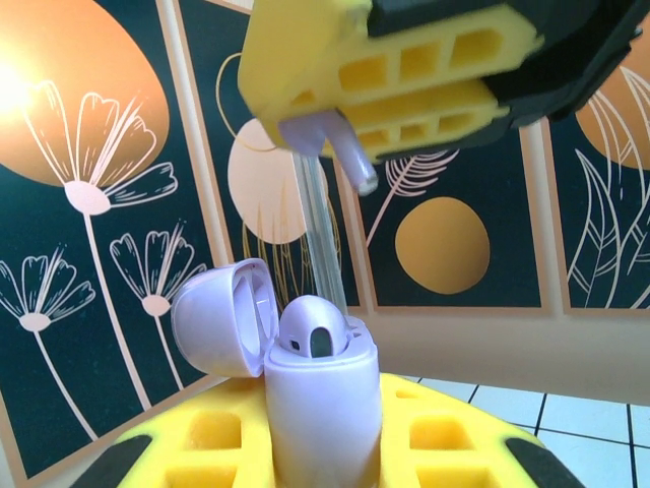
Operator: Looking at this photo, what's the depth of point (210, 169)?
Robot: It's about 67.1 centimetres away.
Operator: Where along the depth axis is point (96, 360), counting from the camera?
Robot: I'd say 50.4 centimetres.
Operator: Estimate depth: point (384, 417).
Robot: 6.9 centimetres, roughly.
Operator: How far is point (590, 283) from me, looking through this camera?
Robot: About 61.0 centimetres from the camera.
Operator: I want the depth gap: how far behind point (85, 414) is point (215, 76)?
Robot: Just about 20.6 centimetres.
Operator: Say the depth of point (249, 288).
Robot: Estimated at 8.1 centimetres.
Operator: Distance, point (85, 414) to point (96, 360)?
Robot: I'd say 6.4 centimetres.
